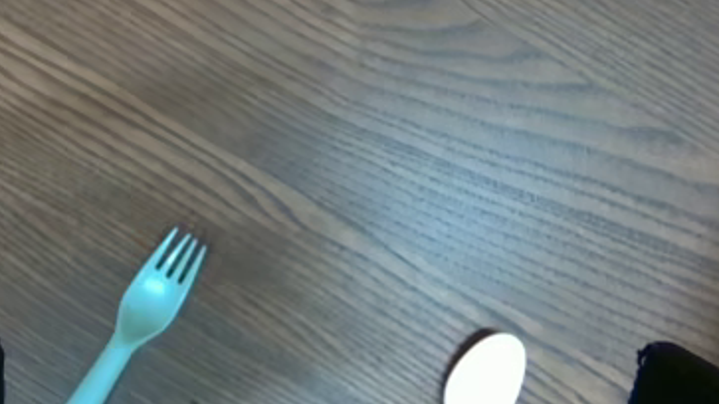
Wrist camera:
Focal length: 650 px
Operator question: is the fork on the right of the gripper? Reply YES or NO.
NO.
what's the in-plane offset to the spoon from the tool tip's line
0.078 meters right, 0.166 meters down.
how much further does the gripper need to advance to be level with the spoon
0.153 meters.
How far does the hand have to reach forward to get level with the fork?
0.166 meters.
